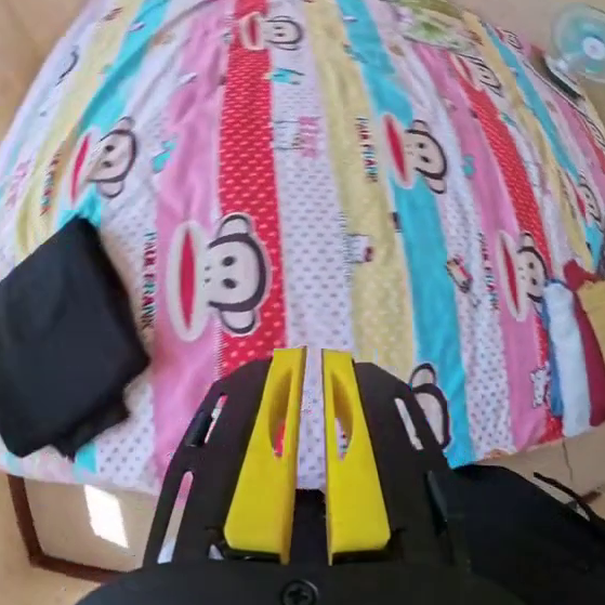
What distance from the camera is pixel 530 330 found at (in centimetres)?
55.0

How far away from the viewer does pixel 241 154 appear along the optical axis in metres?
0.54

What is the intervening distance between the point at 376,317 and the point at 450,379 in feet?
0.58

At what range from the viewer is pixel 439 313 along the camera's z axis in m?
0.52

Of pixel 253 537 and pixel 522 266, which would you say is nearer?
pixel 253 537

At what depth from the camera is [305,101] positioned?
1.935 ft

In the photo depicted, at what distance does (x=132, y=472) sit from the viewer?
0.39m

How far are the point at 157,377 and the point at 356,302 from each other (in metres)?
0.34

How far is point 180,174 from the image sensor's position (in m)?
0.52

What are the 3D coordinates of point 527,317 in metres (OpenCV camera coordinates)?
(0.485, 0.013, 0.556)

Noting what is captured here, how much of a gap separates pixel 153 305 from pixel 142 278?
0.167 ft

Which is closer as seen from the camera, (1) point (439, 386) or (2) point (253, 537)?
(2) point (253, 537)

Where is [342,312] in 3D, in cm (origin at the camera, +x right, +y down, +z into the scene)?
(6.5, 1.5, 49.8)

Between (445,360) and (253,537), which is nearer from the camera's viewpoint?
(253,537)

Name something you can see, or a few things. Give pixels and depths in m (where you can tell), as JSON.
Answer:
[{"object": "striped cartoon sheet", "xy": [329, 154], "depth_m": 0.565}, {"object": "folded black garment", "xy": [54, 338]}]

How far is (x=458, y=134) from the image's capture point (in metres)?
0.64

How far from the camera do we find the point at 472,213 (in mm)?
593

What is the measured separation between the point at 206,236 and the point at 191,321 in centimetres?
14.4
